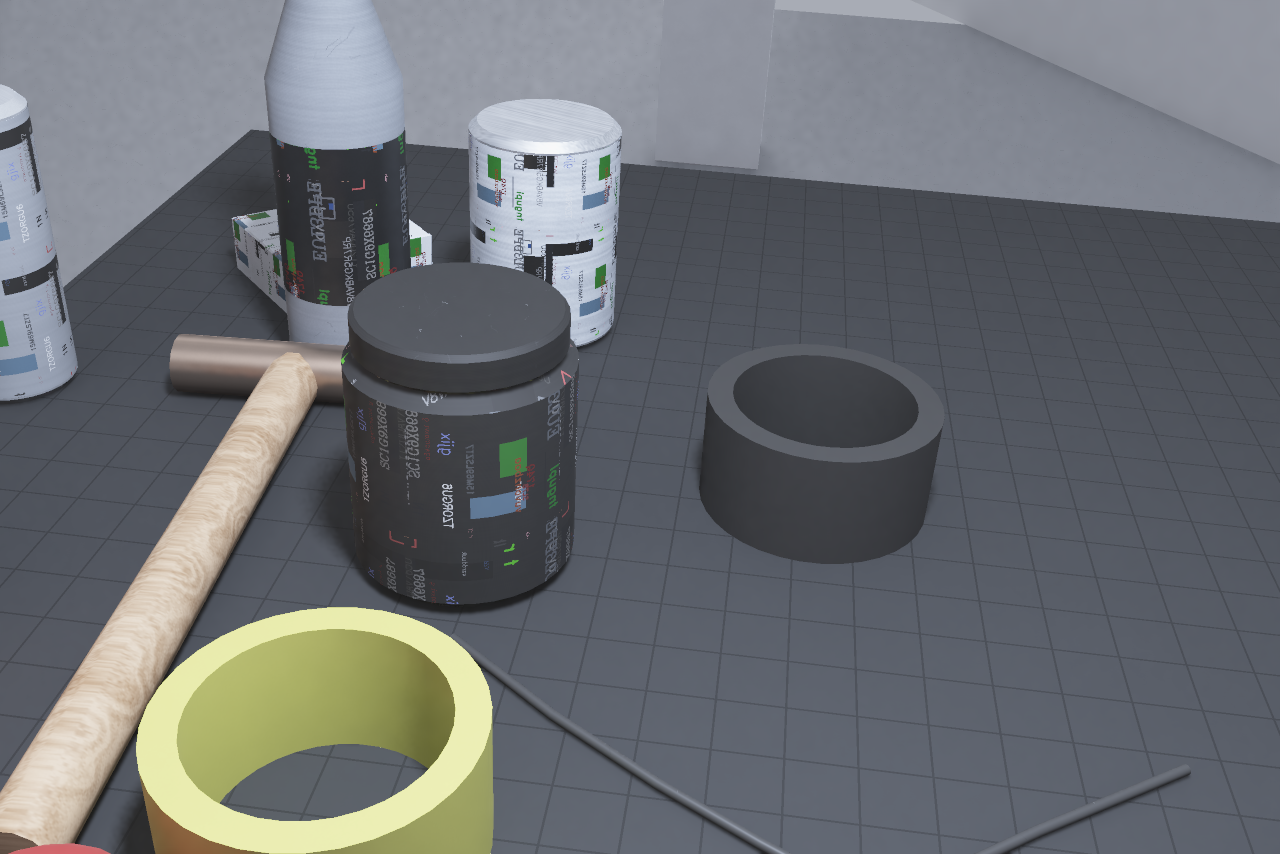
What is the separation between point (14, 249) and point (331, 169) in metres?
0.138

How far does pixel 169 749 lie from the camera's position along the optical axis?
13.99 inches

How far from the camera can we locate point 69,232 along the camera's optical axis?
109.55 inches

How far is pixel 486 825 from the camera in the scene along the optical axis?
379 millimetres

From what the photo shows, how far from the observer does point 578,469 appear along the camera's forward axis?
572 millimetres

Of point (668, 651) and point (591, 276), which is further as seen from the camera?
point (591, 276)

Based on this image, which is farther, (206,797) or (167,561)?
(167,561)

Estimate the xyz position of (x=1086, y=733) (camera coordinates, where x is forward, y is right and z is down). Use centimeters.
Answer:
(44.7, 15.2, 10.4)

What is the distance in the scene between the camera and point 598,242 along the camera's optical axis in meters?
0.640

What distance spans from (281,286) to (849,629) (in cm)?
35.7

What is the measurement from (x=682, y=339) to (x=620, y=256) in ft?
0.354

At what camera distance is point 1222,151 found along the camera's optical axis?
11.944 feet

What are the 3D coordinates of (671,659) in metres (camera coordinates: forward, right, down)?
(0.469, 0.011, 0.083)

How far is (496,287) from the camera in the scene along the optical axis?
479mm

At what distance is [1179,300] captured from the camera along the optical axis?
0.757 m

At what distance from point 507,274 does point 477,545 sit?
0.333ft

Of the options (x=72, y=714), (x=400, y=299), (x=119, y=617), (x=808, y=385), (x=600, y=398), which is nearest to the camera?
(x=72, y=714)
